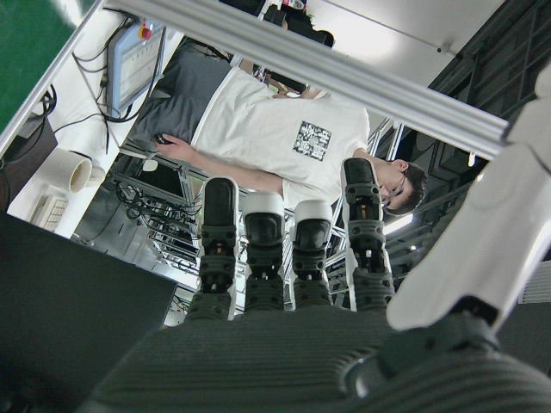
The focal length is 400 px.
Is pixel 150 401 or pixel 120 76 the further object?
pixel 120 76

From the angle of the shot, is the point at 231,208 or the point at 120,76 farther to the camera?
the point at 120,76

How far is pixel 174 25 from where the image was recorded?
596mm

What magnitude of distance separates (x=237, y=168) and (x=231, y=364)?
1343mm

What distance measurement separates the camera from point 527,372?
0.268 ft

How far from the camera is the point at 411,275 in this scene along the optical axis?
109 mm

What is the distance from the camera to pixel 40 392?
553 millimetres

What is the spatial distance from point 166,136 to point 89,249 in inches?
34.04

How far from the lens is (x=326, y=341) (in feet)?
0.41

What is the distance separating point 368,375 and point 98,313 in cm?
56.0

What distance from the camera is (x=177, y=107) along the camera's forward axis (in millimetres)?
1389

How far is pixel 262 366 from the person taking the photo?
113 mm

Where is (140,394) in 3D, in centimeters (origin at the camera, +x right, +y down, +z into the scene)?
(-3.6, 5.0, 10.7)

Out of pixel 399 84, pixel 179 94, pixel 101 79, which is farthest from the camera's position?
pixel 179 94

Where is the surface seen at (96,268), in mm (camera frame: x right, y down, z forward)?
(-258, 85, 573)

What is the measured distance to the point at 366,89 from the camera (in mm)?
596

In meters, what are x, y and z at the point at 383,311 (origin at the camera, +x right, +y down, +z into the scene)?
(0.047, 0.044, 0.175)

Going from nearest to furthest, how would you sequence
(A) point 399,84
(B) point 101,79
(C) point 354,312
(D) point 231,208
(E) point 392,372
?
1. (E) point 392,372
2. (C) point 354,312
3. (D) point 231,208
4. (A) point 399,84
5. (B) point 101,79

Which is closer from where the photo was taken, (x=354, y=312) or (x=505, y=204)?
(x=505, y=204)

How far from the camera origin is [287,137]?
56.34 inches

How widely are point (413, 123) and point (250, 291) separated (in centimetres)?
51.8

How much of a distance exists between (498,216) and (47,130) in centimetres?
85.0

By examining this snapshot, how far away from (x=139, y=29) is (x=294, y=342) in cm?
99.2
